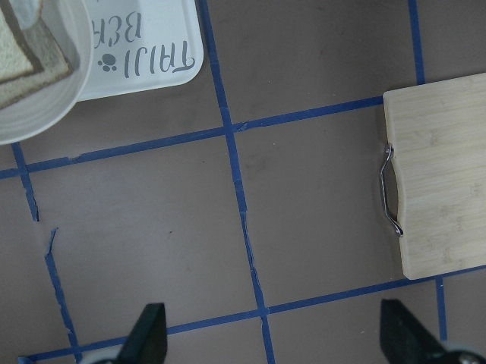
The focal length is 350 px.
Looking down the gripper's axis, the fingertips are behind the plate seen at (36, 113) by 22 centimeters.
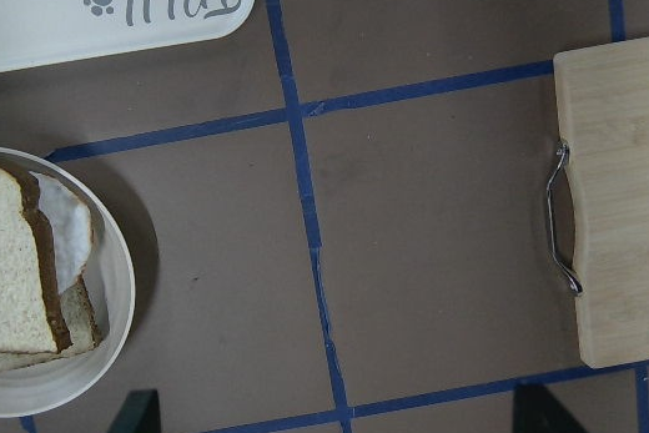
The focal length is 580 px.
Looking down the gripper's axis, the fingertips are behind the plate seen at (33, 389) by 26 centimeters.
